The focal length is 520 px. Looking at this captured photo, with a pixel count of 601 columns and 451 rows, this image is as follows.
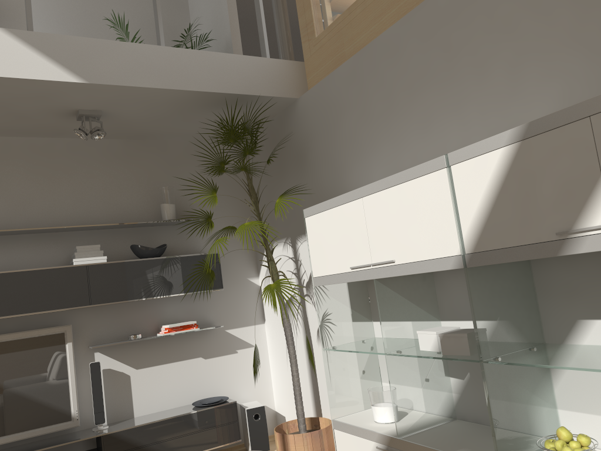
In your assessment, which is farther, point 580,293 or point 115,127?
point 115,127

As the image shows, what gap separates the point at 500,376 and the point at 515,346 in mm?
151

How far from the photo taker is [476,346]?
2.24 metres

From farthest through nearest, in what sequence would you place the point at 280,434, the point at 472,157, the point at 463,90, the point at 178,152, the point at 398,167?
the point at 178,152 > the point at 280,434 > the point at 398,167 > the point at 463,90 > the point at 472,157

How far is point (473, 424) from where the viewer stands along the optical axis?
2.61m

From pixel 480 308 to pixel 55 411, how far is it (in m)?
3.11

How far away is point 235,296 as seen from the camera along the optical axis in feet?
15.1

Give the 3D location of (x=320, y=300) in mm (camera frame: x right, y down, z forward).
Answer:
(119, 453, 3149)

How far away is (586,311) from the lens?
6.87 ft

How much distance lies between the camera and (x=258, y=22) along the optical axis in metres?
4.01

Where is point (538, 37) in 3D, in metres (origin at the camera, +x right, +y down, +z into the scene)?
(1.01, -0.79, 2.20)

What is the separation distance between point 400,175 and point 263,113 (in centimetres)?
205

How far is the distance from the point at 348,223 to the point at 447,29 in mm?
1106

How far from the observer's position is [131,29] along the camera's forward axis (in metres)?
5.70

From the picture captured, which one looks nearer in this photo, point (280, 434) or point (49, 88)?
point (49, 88)

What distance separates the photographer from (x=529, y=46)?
2.24 m

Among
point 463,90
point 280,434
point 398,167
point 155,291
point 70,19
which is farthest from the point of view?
point 70,19

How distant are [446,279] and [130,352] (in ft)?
8.59

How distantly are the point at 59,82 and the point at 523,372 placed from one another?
9.73 feet

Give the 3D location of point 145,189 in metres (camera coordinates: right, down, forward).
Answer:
(-1.30, -0.30, 4.38)

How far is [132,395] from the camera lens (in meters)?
4.06

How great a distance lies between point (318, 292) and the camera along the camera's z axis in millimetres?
3154
